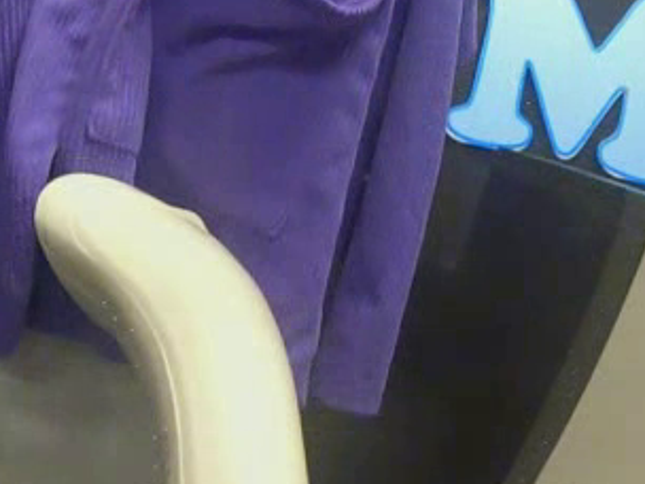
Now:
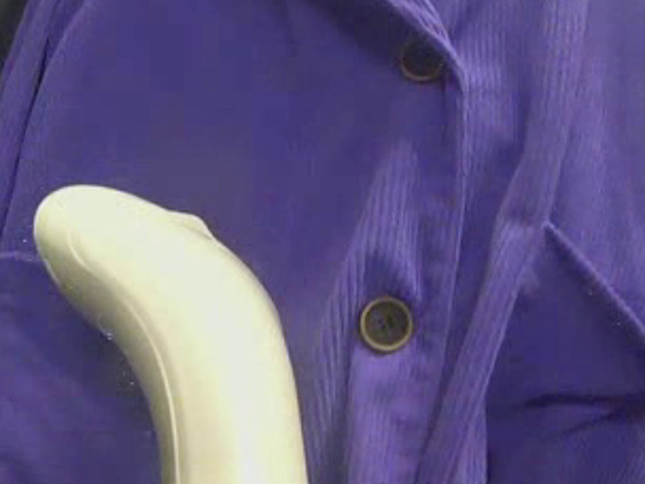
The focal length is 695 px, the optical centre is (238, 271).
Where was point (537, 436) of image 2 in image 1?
[207, 69]
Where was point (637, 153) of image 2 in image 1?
out of view
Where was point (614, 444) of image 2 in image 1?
[293, 92]
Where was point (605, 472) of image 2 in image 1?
[281, 112]
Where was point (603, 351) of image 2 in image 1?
out of view
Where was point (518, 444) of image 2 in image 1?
[187, 75]
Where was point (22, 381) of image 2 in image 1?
out of view
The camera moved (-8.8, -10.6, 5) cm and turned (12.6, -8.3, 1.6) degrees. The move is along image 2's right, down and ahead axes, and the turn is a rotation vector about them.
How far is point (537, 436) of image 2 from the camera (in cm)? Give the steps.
Match in image 1: (207, 69)
Lens distortion: too large to triangulate
Depth by eye ≈ 24.0 cm
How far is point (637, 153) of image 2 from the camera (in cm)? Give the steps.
Match in image 1: out of view, so can't triangulate
Depth by eye ≈ 25.8 cm
